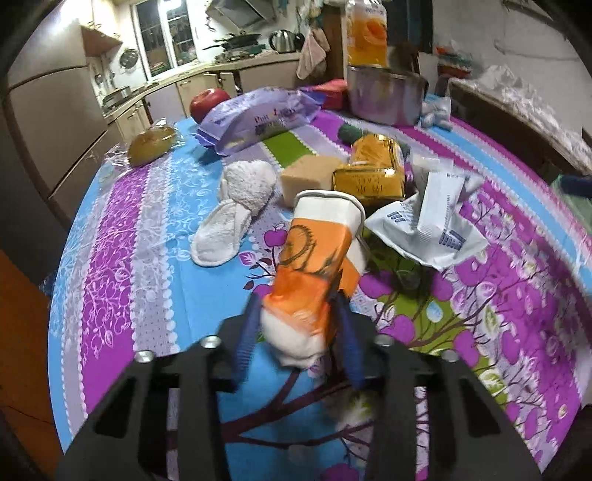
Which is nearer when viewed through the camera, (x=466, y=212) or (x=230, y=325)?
(x=230, y=325)

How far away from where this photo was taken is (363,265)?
14.2 centimetres

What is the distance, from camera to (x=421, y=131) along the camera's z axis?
29.5 cm

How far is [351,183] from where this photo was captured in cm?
15.9

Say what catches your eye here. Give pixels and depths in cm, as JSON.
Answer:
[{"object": "crushed orange paper cup", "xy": [315, 266], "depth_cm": 10.9}, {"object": "counter", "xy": [121, 236], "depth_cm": 19.0}]

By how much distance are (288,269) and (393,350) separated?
2.54 inches

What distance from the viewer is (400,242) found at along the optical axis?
117mm

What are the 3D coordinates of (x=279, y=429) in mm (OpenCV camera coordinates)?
(-10, 97, 88)

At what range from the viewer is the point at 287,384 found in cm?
10.6

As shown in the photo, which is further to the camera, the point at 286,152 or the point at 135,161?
the point at 135,161

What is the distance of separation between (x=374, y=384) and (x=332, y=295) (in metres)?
0.054

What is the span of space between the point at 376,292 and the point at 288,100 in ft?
0.892

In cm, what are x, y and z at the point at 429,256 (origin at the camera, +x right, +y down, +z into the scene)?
(6.9, 0.7, 10.5)

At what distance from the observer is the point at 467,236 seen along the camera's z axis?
0.334ft

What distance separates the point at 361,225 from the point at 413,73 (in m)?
0.386

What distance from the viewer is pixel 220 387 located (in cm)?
6.3

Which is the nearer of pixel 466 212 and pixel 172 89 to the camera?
pixel 466 212

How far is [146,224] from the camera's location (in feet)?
0.645
